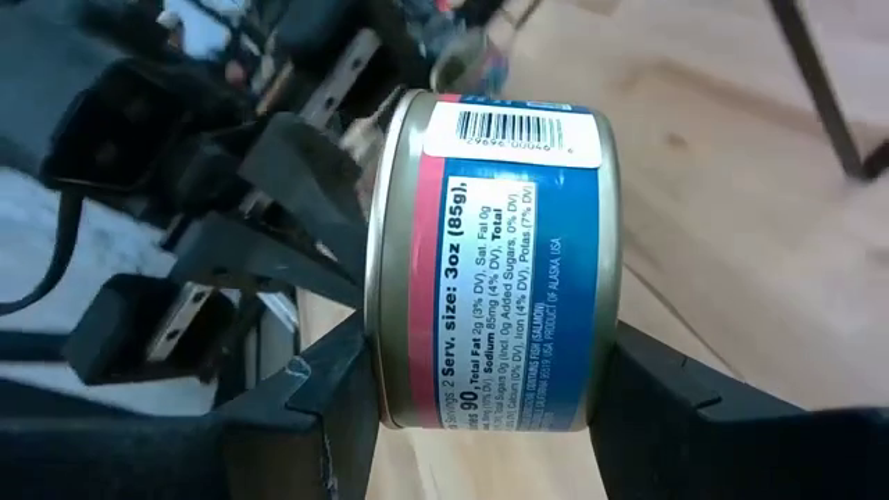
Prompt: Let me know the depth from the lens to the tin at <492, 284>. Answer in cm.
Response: 8.0 cm.

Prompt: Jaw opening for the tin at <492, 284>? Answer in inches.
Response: 1.8 in.

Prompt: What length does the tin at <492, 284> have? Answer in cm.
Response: 6.9 cm.

